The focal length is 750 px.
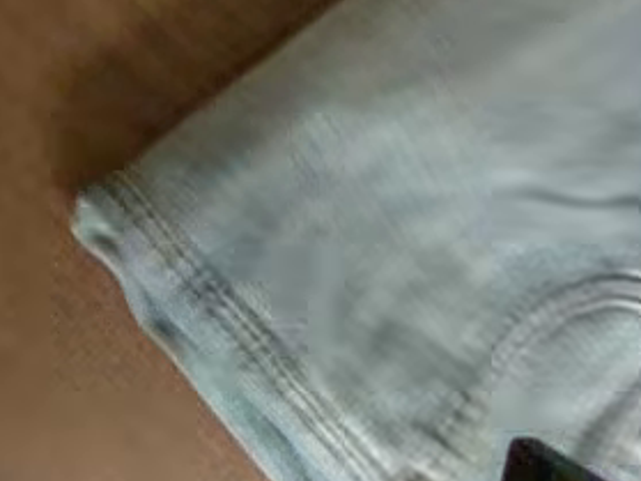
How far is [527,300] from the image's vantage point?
0.265 m

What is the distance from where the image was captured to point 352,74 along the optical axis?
0.230 meters

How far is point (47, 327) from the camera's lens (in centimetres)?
20.1

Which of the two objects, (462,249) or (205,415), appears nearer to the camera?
(205,415)

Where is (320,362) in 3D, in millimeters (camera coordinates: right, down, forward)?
(-1, 37, 232)

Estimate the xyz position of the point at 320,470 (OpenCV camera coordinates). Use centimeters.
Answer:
(-0.1, 7.1, 23.6)

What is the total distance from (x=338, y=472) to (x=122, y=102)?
0.131 meters

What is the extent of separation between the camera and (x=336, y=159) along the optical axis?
0.744 ft

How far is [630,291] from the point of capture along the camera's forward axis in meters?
0.283

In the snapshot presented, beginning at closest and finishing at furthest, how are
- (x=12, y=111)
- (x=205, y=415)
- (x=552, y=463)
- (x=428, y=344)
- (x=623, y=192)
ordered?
1. (x=552, y=463)
2. (x=12, y=111)
3. (x=205, y=415)
4. (x=428, y=344)
5. (x=623, y=192)

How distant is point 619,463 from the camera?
284 millimetres

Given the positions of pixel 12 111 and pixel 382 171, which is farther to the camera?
pixel 382 171

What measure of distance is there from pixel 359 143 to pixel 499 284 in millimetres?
70

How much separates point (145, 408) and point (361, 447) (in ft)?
0.230

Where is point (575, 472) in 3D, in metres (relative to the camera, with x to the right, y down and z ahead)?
(0.027, 0.025, 0.087)

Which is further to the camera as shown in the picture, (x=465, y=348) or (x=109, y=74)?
(x=465, y=348)

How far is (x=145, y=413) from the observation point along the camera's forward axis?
0.215 metres

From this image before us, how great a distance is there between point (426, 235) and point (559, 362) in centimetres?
7.1

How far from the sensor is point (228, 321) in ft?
0.711

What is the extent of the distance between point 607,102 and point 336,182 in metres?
0.108

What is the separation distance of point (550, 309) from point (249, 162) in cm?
12.0

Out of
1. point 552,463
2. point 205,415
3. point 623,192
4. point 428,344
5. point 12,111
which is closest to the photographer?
point 552,463

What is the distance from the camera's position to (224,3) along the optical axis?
21.5cm
